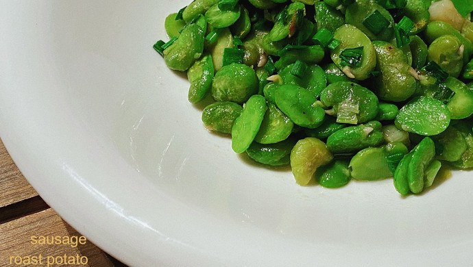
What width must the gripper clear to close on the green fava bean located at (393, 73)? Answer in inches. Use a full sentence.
The width across the green fava bean located at (393, 73) works out to 0.5 inches.
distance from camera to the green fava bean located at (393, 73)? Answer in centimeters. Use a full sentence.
The distance between the lens and the green fava bean located at (393, 73) is 23.5 centimeters.
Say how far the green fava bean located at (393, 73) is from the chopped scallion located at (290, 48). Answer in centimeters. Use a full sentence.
A string stretched from the green fava bean located at (393, 73) to the chopped scallion located at (290, 48) would measure 3.7 centimeters.
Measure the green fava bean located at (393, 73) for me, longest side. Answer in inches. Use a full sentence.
The longest visible dimension of the green fava bean located at (393, 73) is 0.8 inches.
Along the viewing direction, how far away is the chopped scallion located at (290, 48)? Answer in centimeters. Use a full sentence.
The camera sees the chopped scallion located at (290, 48) at a depth of 24.2 centimeters.
